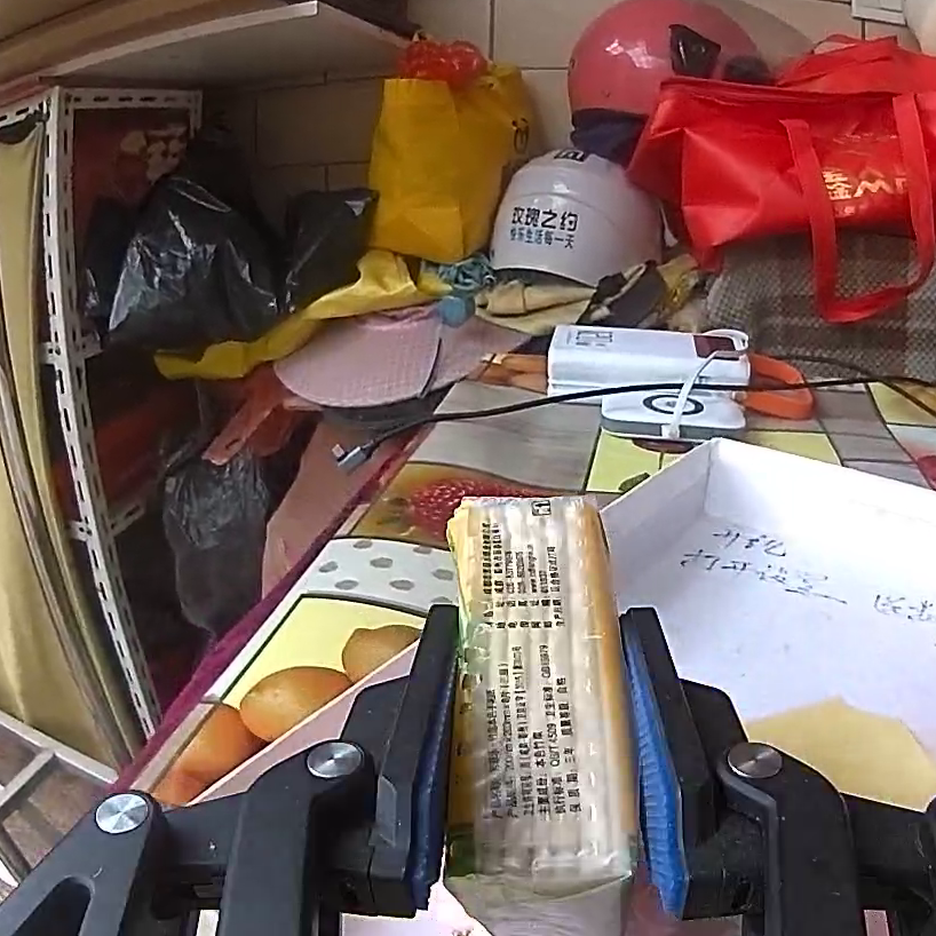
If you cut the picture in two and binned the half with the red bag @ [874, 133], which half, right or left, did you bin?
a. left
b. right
b
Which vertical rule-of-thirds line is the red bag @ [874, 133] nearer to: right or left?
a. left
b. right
b
